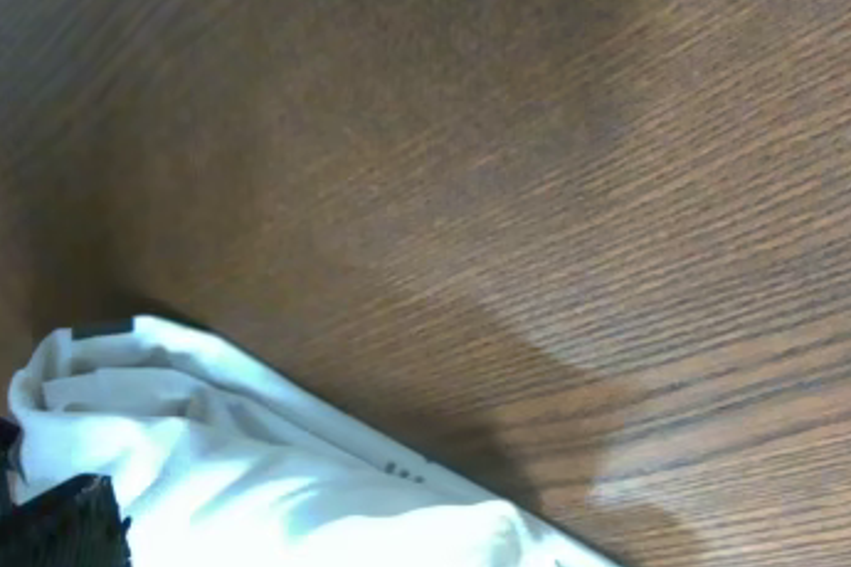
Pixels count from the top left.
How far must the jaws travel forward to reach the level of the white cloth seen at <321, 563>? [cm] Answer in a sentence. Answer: Counting only the direction the gripper points, the white cloth seen at <321, 563> is ahead of the jaw tips by 9.1 cm.
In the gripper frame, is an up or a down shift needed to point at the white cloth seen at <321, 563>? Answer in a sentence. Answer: For pointing at the white cloth seen at <321, 563>, the required vertical shift in the tool frame is down.
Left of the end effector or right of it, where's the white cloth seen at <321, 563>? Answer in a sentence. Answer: Relative to my fingers, the white cloth seen at <321, 563> is on my left.
